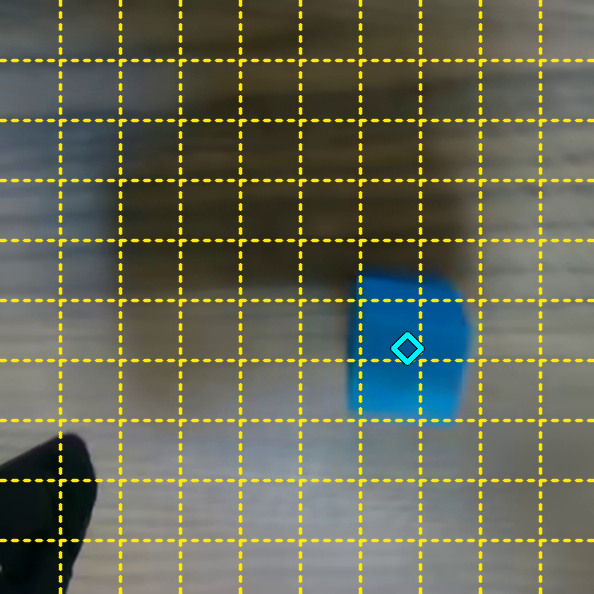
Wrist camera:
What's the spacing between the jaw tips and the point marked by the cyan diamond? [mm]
34 millimetres.
